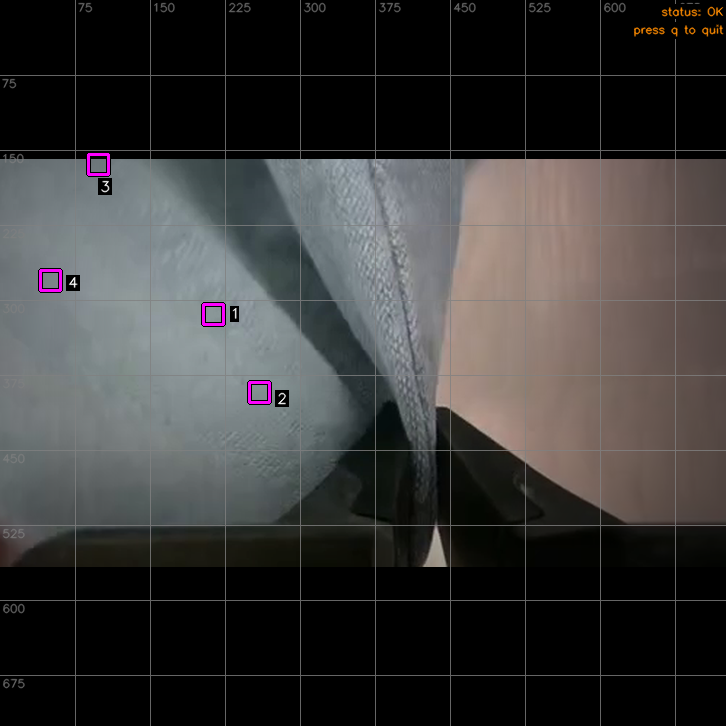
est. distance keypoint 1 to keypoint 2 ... 3.3cm
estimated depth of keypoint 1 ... 16.6cm
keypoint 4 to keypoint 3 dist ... 4.5cm
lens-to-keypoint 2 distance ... 16.1cm
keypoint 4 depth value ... 16.6cm
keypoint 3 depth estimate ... 16.9cm
